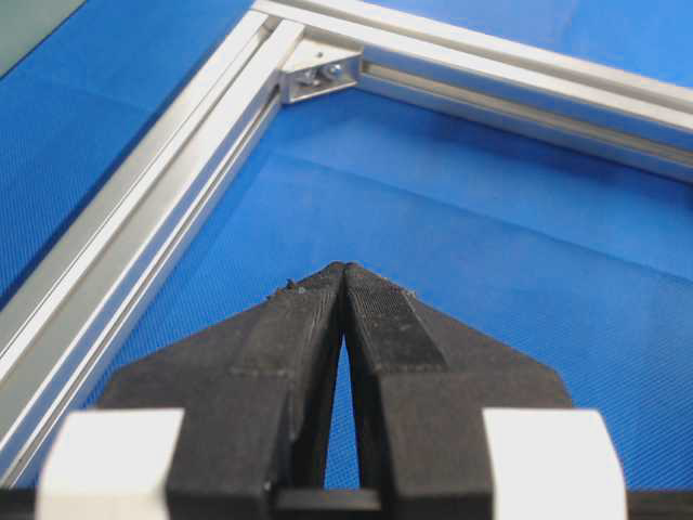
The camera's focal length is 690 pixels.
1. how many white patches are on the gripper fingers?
There are two white patches, one on each side.
2. Can you see whether the spot at pixel (258, 352) or the corner bracket seen at (319, 67) is farther from the camera?
The corner bracket seen at (319, 67) is more distant.
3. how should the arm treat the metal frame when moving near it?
Keep clear and don't bump it.
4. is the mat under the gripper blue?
Yes, the mat is blue.
